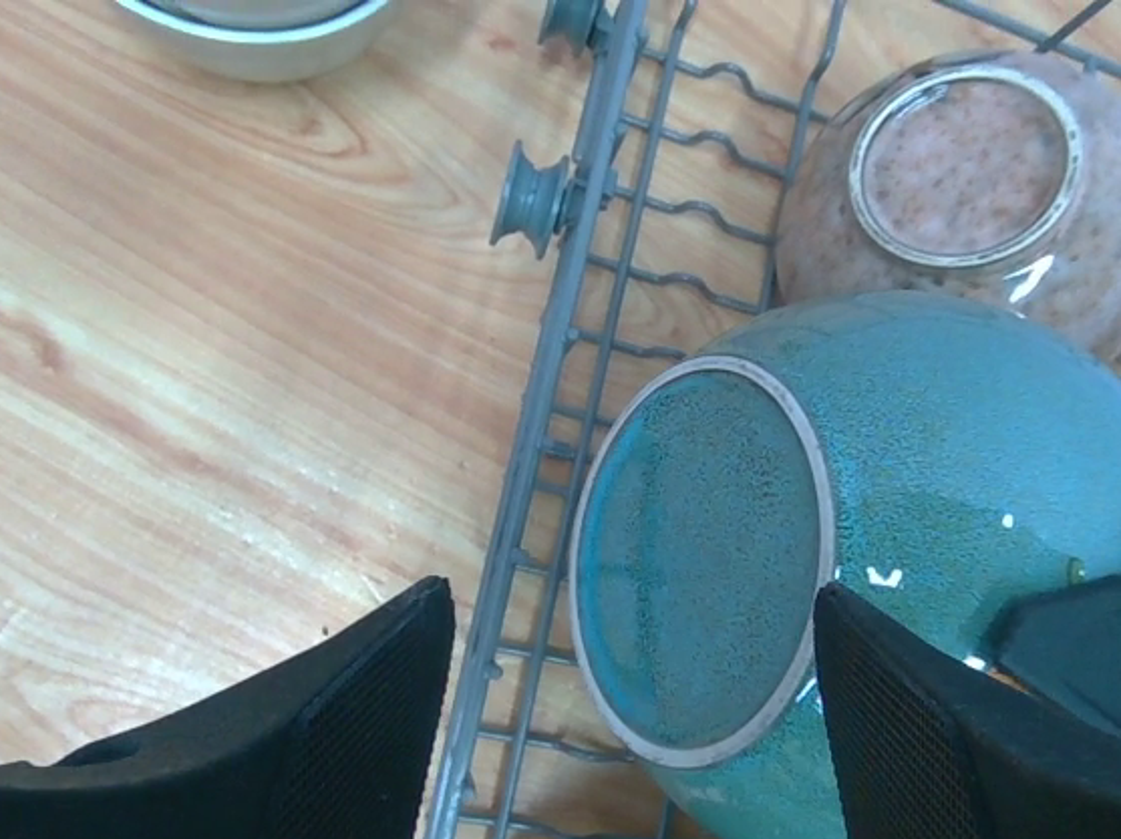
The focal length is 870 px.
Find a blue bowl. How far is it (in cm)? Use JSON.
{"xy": [892, 447], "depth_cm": 16.5}
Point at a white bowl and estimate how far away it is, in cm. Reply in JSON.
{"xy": [288, 55], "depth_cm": 25.6}
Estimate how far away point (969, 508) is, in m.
0.16
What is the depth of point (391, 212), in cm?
30.7
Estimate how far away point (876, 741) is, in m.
0.11
